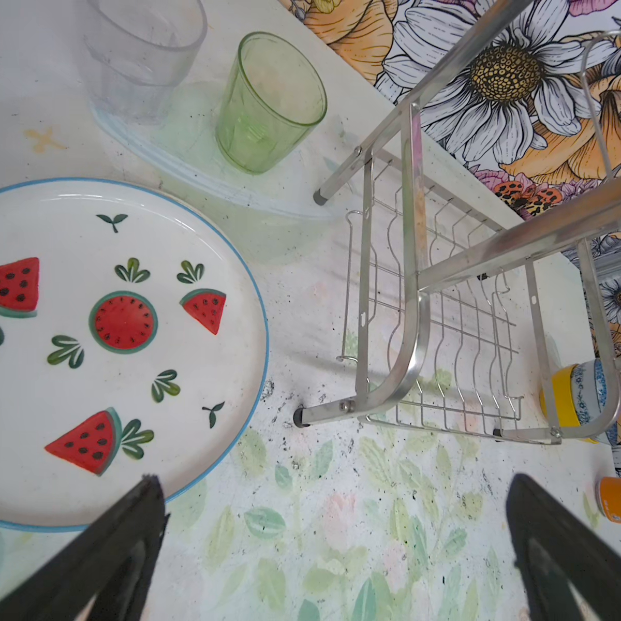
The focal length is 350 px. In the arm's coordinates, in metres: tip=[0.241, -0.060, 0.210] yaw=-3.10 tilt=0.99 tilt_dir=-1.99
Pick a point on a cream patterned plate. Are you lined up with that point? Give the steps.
Cream patterned plate: at (62, 339)
Going straight down, the gripper lands at: (181, 471)
Gap right in the image ≈ -0.079 m
Gap up in the image ≈ 0.071 m
Image right, in the arm's axes = (cos(yaw), sin(yaw)) = (cos(-3.10), sin(-3.10)) = (-0.999, -0.042)
Image up, in the arm's axes = (-sin(yaw), cos(yaw)) = (0.042, -0.999)
Move = gap right * image right + gap up * image up = -0.079 * (-0.999, -0.042) + 0.071 * (0.042, -0.999) = (0.082, -0.068) m
Target = tip + move = (0.241, -0.060) + (0.082, -0.068) = (0.323, -0.128) m
Distance to move = sqrt(0.082^2 + (-0.068)^2) = 0.107 m
Lined up (within 0.02 m)? 0.107 >= 0.02, so no
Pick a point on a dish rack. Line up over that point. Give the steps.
Dish rack: at (438, 285)
Going straight down, the gripper lands at: (181, 471)
Gap right in the image ≈ 0.104 m
Gap up in the image ≈ 0.099 m
Image right, in the arm's axes = (cos(yaw), sin(yaw)) = (cos(-3.10), sin(-3.10)) = (-0.999, -0.042)
Image up, in the arm's axes = (-sin(yaw), cos(yaw)) = (0.042, -0.999)
Move = gap right * image right + gap up * image up = 0.104 * (-0.999, -0.042) + 0.099 * (0.042, -0.999) = (-0.100, -0.103) m
Target = tip + move = (0.241, -0.060) + (-0.100, -0.103) = (0.141, -0.163) m
Distance to move = sqrt((-0.100)^2 + (-0.103)^2) = 0.144 m
Lined up before moving (within 0.02 m)? 0.144 >= 0.02, so no
